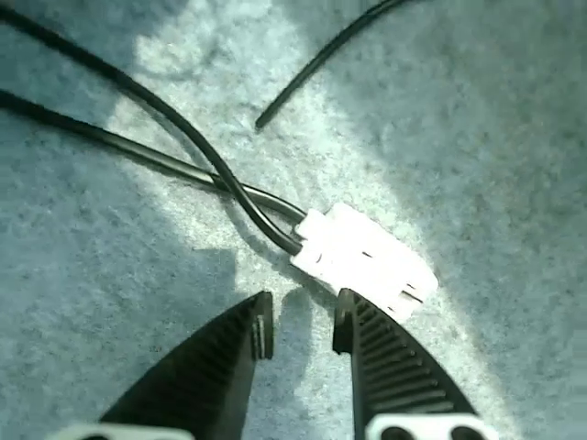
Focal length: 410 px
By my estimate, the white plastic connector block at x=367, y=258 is 6.3 inches from the camera.
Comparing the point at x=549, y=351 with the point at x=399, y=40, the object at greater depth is the point at x=549, y=351.
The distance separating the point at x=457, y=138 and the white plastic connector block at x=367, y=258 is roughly 2.3 inches.
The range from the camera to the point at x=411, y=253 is 6.7 inches.
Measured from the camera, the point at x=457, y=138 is 6.3 inches away.
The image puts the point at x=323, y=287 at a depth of 7.1 inches.
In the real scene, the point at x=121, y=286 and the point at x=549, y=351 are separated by 7.8 inches, point to point.
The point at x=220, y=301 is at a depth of 7.1 inches.
